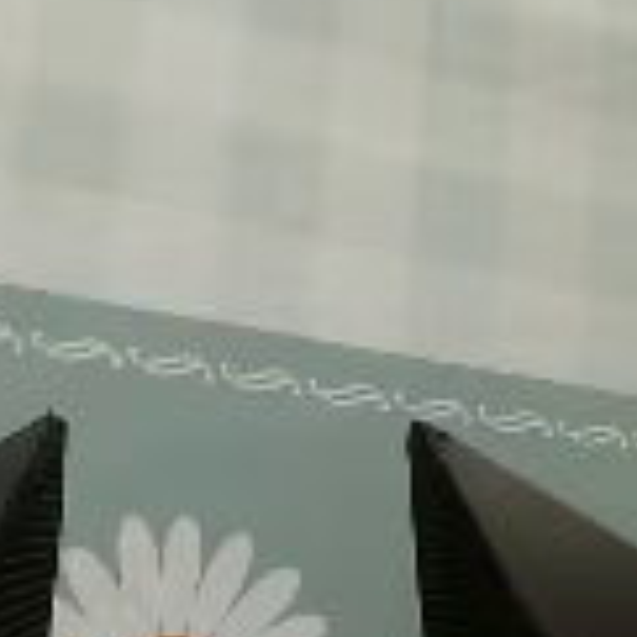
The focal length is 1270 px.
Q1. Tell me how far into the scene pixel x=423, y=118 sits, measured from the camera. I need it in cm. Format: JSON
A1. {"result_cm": 50.4}

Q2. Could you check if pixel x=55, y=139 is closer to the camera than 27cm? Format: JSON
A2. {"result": false}

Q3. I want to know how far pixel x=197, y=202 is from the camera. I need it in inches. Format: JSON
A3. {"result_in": 18.3}

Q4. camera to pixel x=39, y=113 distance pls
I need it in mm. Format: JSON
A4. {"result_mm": 449}

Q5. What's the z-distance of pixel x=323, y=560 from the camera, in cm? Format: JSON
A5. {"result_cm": 45.7}

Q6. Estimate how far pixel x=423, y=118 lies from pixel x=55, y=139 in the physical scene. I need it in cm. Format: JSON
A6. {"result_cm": 14.8}

